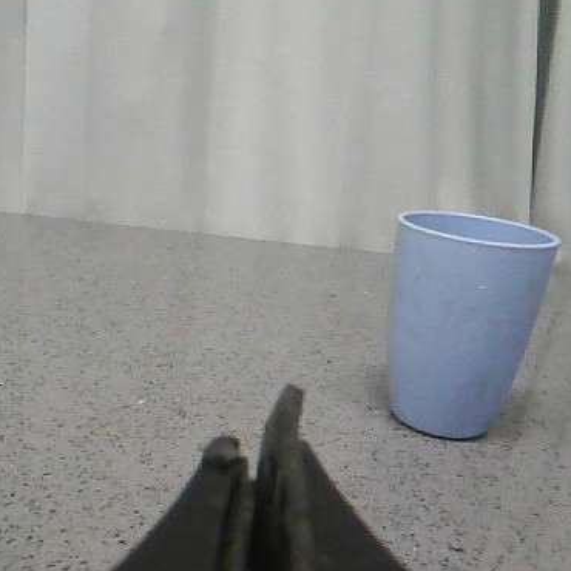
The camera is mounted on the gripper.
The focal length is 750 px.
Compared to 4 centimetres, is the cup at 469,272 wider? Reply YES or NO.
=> YES.
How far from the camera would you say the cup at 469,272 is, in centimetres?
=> ~34.9 centimetres.
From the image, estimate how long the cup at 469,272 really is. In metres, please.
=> ~0.121 metres.
